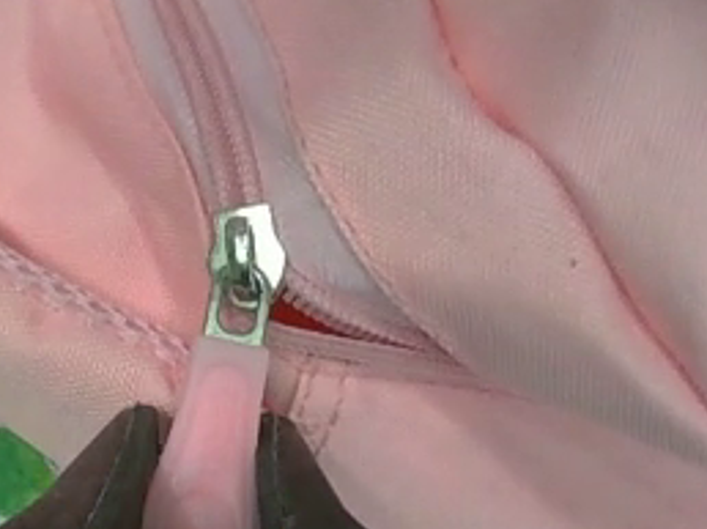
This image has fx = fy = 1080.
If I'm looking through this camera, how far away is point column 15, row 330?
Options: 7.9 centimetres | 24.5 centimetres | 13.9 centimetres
13.9 centimetres
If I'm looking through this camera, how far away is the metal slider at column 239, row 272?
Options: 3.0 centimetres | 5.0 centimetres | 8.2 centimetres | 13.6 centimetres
13.6 centimetres
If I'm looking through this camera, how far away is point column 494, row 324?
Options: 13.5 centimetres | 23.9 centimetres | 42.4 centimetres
13.5 centimetres
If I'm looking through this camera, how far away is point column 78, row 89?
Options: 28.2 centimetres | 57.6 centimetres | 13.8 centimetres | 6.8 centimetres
13.8 centimetres
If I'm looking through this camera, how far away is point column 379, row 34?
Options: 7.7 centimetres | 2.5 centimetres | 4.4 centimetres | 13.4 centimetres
13.4 centimetres
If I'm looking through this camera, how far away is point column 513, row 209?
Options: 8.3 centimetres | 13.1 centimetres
13.1 centimetres
